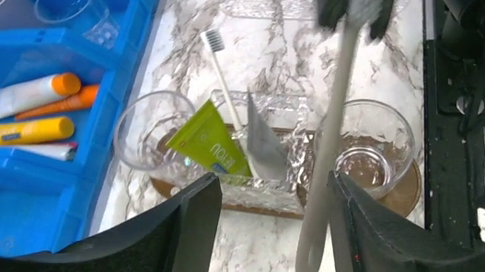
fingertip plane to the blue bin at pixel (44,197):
6 inches
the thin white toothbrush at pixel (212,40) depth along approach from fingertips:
8 inches
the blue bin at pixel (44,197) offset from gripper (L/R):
left: 12 inches
